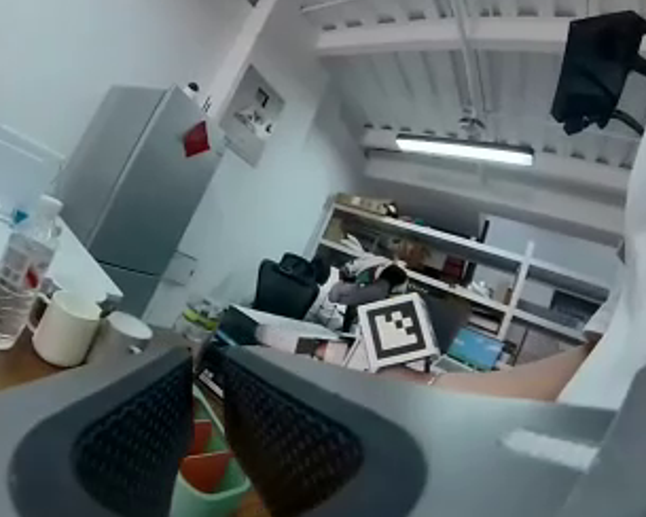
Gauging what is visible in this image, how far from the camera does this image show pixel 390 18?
2291mm

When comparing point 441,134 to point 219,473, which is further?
point 441,134

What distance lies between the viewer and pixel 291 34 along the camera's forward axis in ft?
7.65

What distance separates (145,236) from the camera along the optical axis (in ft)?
4.31

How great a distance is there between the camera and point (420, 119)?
353.5 centimetres

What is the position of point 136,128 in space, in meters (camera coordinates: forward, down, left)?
(1.159, -0.575, 0.796)

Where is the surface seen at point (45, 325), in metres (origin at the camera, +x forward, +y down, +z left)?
(0.344, 0.117, 0.380)

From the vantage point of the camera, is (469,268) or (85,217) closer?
(85,217)

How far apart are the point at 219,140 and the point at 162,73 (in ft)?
2.46

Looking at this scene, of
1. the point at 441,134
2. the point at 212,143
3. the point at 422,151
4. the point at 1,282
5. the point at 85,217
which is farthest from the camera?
the point at 441,134

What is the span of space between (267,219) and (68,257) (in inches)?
85.00

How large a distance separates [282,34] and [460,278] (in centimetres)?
304.0

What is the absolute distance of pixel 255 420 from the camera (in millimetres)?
100

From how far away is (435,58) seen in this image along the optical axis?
2.52 metres

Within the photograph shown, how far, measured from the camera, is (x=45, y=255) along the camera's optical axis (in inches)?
12.21

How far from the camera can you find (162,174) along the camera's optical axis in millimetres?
1278

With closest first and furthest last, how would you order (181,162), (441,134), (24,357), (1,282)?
(1,282) → (24,357) → (181,162) → (441,134)

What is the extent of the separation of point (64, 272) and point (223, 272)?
1963mm

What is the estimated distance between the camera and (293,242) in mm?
3301

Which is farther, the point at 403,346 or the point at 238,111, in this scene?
the point at 238,111

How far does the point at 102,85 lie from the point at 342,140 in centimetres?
264.1

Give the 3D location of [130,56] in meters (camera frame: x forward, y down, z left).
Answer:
(1.431, -1.233, 1.090)

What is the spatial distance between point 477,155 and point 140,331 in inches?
124.57
